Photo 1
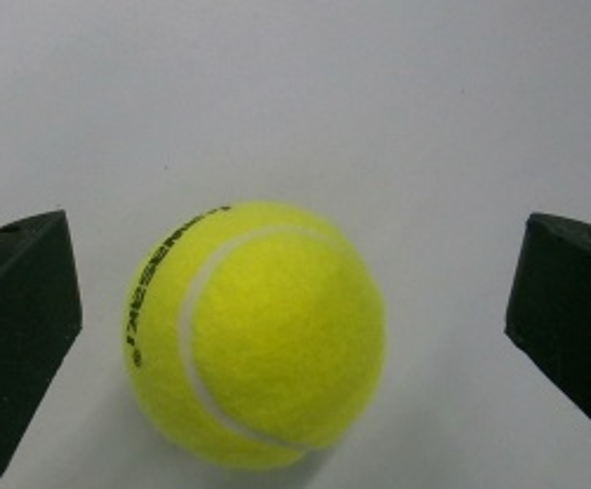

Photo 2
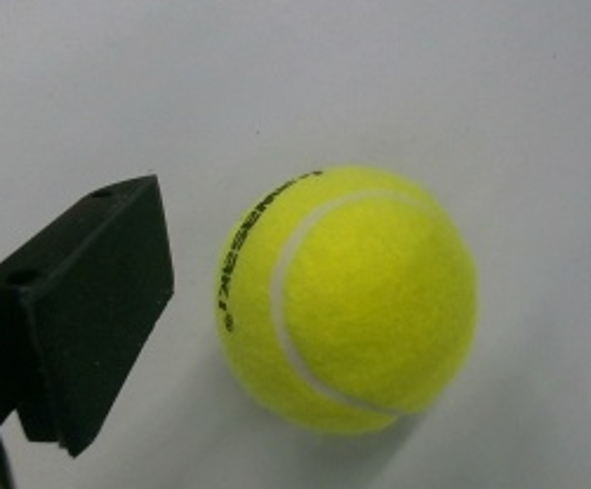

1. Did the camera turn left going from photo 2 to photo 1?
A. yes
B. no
B. no
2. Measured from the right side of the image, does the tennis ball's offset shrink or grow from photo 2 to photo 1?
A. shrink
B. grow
B. grow
